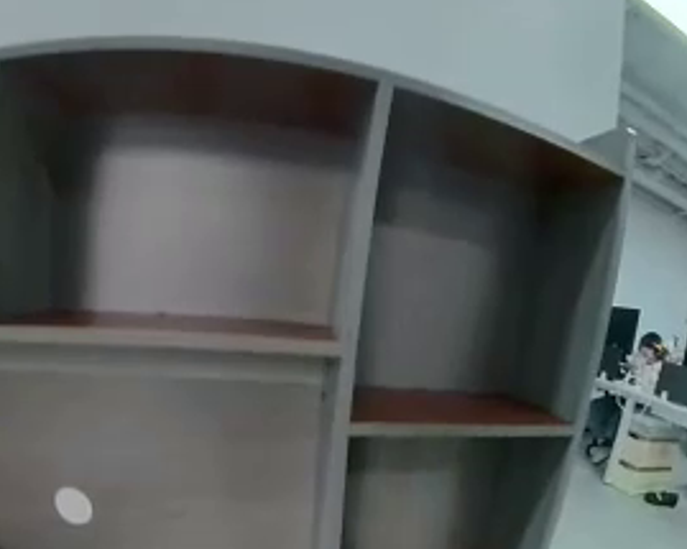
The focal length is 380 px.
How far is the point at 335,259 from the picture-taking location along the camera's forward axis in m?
0.422

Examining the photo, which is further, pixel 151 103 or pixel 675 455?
pixel 675 455

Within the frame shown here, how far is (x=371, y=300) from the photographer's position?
42.6cm

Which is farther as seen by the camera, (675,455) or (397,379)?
(675,455)

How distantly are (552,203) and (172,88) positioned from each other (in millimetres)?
416

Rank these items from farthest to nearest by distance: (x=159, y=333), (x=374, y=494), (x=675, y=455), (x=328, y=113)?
(x=675, y=455), (x=374, y=494), (x=328, y=113), (x=159, y=333)

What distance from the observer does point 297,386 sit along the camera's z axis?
1.348 ft

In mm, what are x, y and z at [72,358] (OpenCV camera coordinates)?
(-284, 68, 373)

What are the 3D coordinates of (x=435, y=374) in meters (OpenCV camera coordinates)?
(0.108, 0.116, 0.438)

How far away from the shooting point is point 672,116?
2219mm

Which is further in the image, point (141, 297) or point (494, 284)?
point (494, 284)

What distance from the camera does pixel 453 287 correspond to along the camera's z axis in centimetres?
44.3

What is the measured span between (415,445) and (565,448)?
0.184 meters

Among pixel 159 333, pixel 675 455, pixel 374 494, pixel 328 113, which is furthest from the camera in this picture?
pixel 675 455

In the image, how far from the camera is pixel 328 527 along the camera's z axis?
0.288 metres

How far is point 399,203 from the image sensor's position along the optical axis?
434 millimetres

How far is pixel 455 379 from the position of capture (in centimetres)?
44.3

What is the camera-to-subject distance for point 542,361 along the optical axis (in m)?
0.410

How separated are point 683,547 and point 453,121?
242.8cm

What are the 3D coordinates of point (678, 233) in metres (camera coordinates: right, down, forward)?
(3.575, -0.726, 3.401)

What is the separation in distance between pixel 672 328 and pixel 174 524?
4912mm

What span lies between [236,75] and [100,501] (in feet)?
1.487

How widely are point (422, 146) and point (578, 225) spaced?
19.0 centimetres
